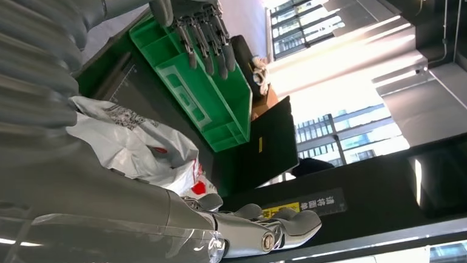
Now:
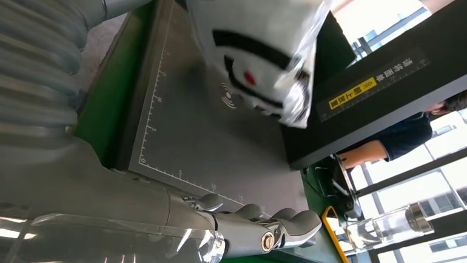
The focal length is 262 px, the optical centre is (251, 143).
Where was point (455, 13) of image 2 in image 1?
[376, 168]
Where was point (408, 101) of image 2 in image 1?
[320, 243]
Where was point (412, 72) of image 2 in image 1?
[331, 213]
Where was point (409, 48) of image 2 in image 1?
[334, 187]
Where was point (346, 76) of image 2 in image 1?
[276, 191]
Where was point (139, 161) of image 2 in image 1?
out of view
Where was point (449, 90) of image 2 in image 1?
[357, 243]
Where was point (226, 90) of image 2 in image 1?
hidden
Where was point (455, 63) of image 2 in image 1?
[366, 219]
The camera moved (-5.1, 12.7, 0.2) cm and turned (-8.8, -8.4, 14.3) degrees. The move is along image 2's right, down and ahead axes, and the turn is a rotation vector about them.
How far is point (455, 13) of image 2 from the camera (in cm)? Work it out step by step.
In image 1: (376, 168)
Lens distortion: small
Without the rotation = (376, 168) rotated by (8.8, 8.4, -14.3) degrees = (425, 89)
Parallax in y = 89 - 13 = 76 px
Pixels from centre = 89 - 143 = -54 px
Depth = (focal length * move down - pixels from centre * move ahead) / parallax = (262 * 12.7 - (-54) * 0.2) / 76 = (3327.4 - (-10.8)) / 76 = 3338.2 / 76 = 43.9 cm
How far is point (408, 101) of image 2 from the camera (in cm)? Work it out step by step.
In image 1: (320, 243)
Lens distortion: small
Without the rotation = (320, 243) rotated by (8.8, 8.4, -14.3) degrees = (377, 179)
Parallax in y = 179 - 101 = 78 px
Pixels from centre = 179 - 143 = 36 px
Depth = (focal length * move down - pixels from centre * move ahead) / parallax = (262 * 12.7 - 36 * 0.2) / 78 = (3327.4 - 7.2) / 78 = 3320.2 / 78 = 42.6 cm
